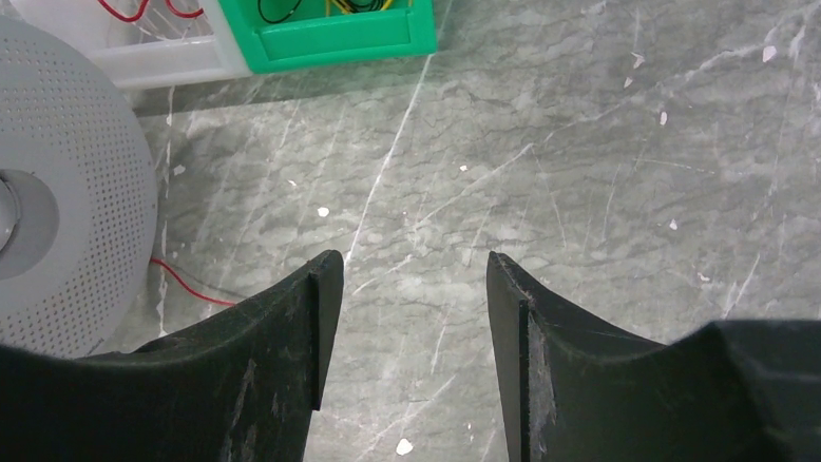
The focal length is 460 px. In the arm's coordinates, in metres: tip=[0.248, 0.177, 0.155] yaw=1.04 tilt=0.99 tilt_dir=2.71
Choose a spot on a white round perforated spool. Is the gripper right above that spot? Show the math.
White round perforated spool: pixel (60, 142)
Where the gripper would land: (455, 260)
Gap right in the picture ~ -0.200 m
Gap up in the picture ~ 0.061 m
Picture right, in the arm's axes = (cos(yaw), sin(yaw)) = (cos(1.04), sin(1.04)) = (0.506, 0.862)
Picture up, in the arm's axes = (-sin(yaw), cos(yaw)) = (-0.862, 0.506)
Move = gap right * picture right + gap up * picture up = -0.200 * (0.506, 0.862) + 0.061 * (-0.862, 0.506) = (-0.154, -0.142) m
Target = tip + move = (0.248, 0.177) + (-0.154, -0.142) = (0.094, 0.035) m
Length of the move = sqrt((-0.154)**2 + (-0.142)**2) = 0.209 m
Lined up (within 0.02 m)? 0.209 >= 0.02, so no
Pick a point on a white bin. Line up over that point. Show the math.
White bin: pixel (160, 51)
Where the gripper would land: (455, 260)
Gap right in the picture ~ -0.180 m
Gap up in the picture ~ 0.130 m
Picture right, in the arm's axes = (cos(yaw), sin(yaw)) = (cos(1.04), sin(1.04)) = (0.506, 0.862)
Picture up, in the arm's axes = (-sin(yaw), cos(yaw)) = (-0.862, 0.506)
Move = gap right * picture right + gap up * picture up = -0.180 * (0.506, 0.862) + 0.130 * (-0.862, 0.506) = (-0.203, -0.089) m
Target = tip + move = (0.248, 0.177) + (-0.203, -0.089) = (0.045, 0.088) m
Length of the move = sqrt((-0.203)**2 + (-0.089)**2) = 0.222 m
Already lined up (within 0.02 m)? 0.222 >= 0.02, so no
